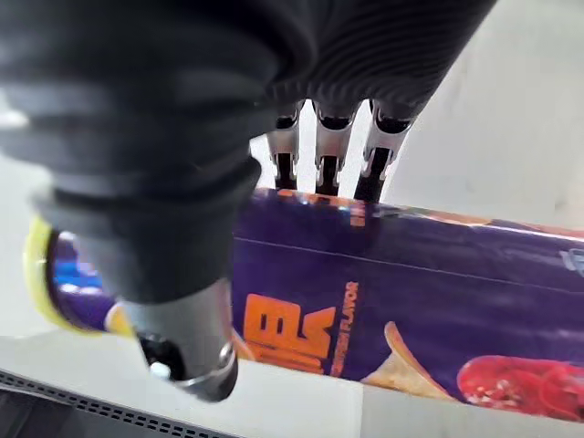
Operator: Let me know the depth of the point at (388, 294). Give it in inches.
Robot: roughly 3.6 in
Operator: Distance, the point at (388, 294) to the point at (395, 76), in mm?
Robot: roughly 63 mm
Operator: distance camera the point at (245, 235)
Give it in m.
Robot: roughly 0.097 m
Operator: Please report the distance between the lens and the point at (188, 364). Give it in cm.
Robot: roughly 7.2 cm
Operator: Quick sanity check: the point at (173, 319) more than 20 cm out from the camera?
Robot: no
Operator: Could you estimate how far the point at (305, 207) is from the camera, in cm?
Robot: roughly 10.3 cm
